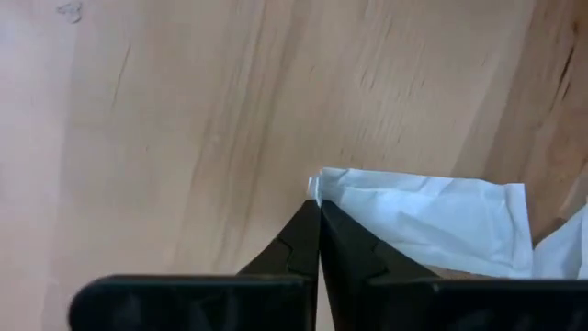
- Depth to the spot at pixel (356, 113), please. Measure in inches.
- 3.0 inches.
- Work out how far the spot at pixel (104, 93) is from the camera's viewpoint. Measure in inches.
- 2.9 inches.
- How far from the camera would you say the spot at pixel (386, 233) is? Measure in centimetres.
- 9.3 centimetres.
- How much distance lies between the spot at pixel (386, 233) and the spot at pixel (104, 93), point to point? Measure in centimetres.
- 8.7 centimetres.
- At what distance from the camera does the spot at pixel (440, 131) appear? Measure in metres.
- 0.080 metres.
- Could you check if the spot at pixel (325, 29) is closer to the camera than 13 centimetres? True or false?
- True.
